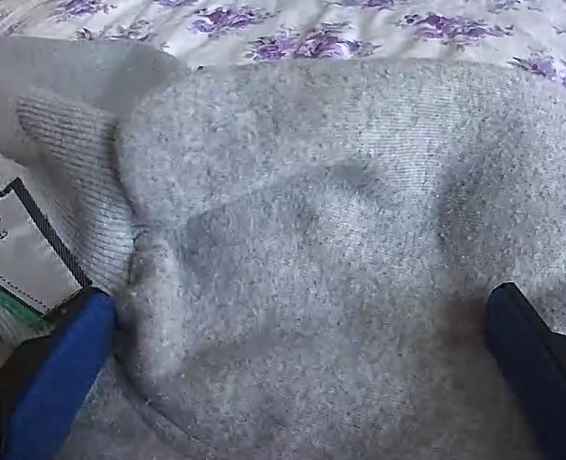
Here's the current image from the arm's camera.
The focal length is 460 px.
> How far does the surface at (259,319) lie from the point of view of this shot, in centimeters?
11.5 centimeters
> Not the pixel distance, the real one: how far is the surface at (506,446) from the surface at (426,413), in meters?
0.021 meters
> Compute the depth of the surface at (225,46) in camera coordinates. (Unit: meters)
0.272 meters
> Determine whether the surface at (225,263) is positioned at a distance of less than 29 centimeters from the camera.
yes
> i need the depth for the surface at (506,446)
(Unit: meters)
0.089 meters
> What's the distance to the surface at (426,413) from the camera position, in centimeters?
9.8 centimeters
